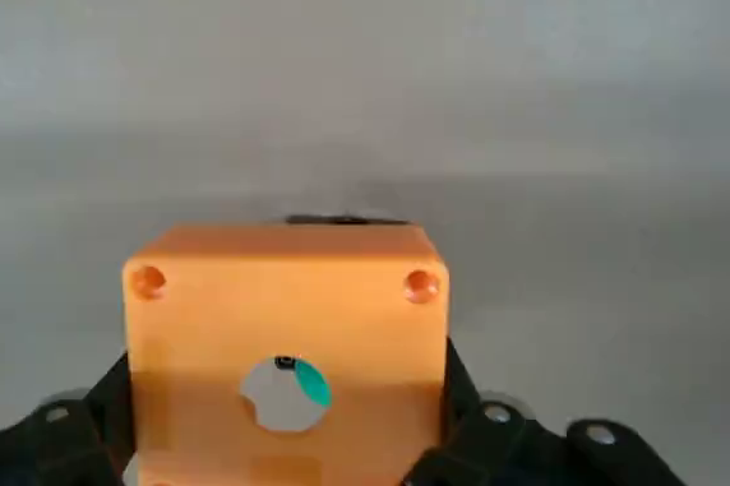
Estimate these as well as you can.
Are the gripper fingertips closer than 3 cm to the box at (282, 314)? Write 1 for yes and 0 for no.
0
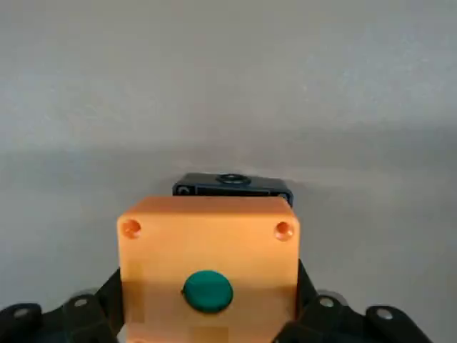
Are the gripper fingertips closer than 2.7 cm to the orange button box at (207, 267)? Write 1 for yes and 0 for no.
0
